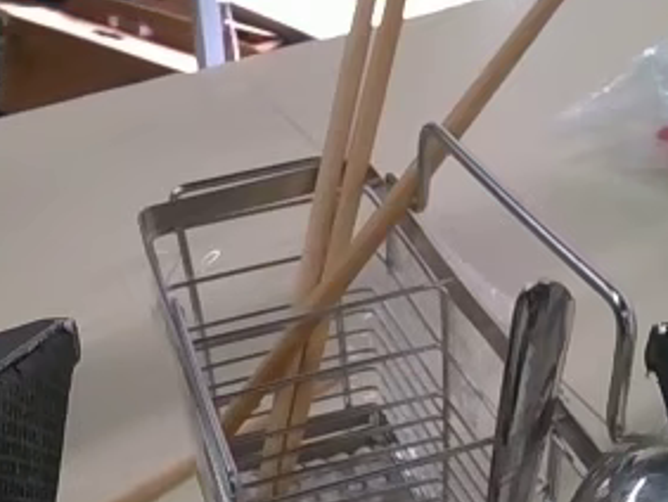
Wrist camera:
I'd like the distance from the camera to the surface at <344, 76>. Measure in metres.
about 0.312 metres
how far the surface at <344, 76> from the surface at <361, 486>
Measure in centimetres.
about 16.0 centimetres
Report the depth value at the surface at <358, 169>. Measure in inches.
about 12.5 inches
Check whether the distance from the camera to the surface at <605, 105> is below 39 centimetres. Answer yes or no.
no
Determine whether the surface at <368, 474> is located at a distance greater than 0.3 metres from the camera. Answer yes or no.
yes
